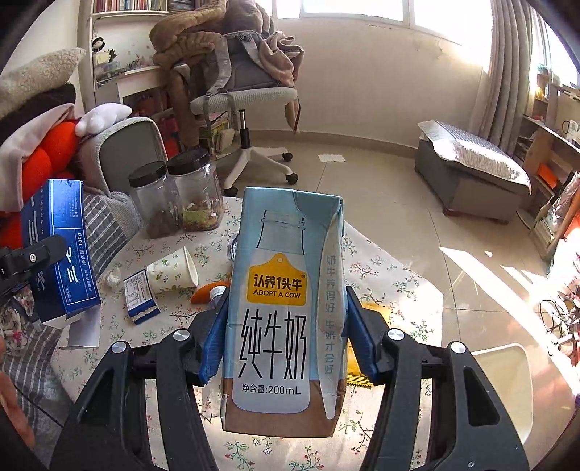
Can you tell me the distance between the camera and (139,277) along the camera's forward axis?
13.70 inches

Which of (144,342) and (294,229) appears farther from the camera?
(144,342)

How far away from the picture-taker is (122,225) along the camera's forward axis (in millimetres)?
426

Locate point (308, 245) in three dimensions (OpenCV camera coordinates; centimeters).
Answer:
(0.8, 0.4, 10.0)

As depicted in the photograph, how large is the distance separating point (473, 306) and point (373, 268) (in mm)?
533

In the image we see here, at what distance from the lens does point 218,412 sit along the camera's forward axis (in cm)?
20.5

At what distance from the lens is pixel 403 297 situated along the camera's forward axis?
0.32m

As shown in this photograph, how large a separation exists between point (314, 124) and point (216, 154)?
0.80 m

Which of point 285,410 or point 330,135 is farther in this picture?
point 330,135

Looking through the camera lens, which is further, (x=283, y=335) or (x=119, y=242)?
(x=119, y=242)

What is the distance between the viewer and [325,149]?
5.094 ft

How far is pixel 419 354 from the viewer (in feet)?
0.20

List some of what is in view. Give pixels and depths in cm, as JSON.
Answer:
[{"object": "small blue-and-white packet", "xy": [142, 295], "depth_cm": 31.8}, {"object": "orange wrapper", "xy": [206, 291], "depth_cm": 32.6}, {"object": "floral-cloth tabletop", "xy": [380, 286], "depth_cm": 34.8}, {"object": "tipped floral paper cup", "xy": [174, 269], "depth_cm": 32.7}]

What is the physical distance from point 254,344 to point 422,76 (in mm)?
1817

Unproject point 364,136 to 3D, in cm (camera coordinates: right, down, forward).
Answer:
(57.5, -77.7, 154.4)

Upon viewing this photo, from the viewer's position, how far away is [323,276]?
97 millimetres

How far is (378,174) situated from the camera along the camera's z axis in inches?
48.91

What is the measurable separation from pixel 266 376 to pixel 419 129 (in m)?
1.82
